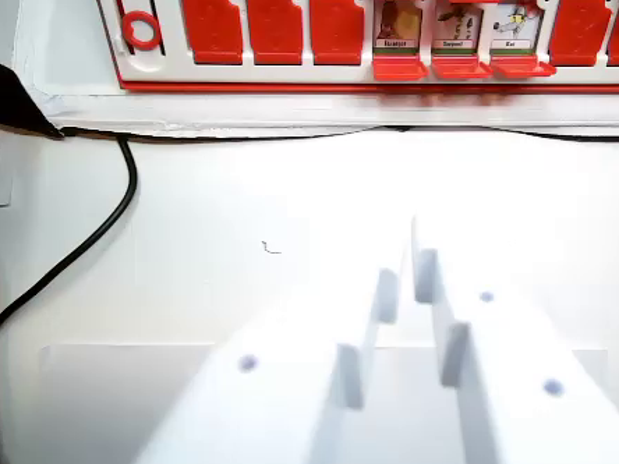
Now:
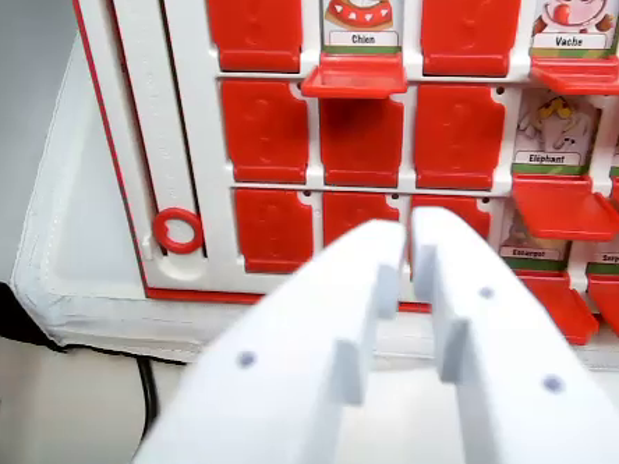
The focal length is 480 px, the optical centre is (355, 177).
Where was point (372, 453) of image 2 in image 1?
[295, 188]
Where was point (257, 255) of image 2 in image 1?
[202, 48]
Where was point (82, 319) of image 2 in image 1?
[73, 110]
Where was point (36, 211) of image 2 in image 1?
[22, 33]
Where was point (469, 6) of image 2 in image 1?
out of view
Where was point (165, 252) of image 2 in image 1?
[132, 50]
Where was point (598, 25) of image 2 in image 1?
out of view
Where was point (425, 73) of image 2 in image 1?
out of view
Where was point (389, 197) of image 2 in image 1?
out of view
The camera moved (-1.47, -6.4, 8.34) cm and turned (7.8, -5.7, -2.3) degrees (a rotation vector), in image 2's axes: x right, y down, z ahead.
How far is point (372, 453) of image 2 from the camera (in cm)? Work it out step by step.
Same point in image 1: (295, 188)
Lens distortion: small
Without the rotation = (295, 188) rotated by (-7.8, 5.7, 2.3) degrees = (341, 252)
Shift in y = 252 - 453 = -201 px
Pixels from centre = 252 - 177 = 75 px
Depth = (focal length · move down - pixels from centre · move ahead) / shift = (480 · (-6.4) - 75 · 8.34) / (-201) = (-3072 - 625.5) / (-201) = -3697.5 / (-201) = 18.4 cm
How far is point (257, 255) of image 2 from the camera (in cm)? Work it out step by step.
Same point in image 1: (202, 48)
Lens distortion: small
Without the rotation = (202, 48) rotated by (-7.8, 5.7, 2.3) degrees = (260, 114)
Shift in y = 114 - 255 = -141 px
Pixels from centre = 114 - 177 = -63 px
Depth = (focal length · move down - pixels from centre · move ahead) / shift = (480 · (-6.4) - (-63) · 8.34) / (-141) = (-3072 - (-525.42)) / (-141) = -2546.58 / (-141) = 18.1 cm
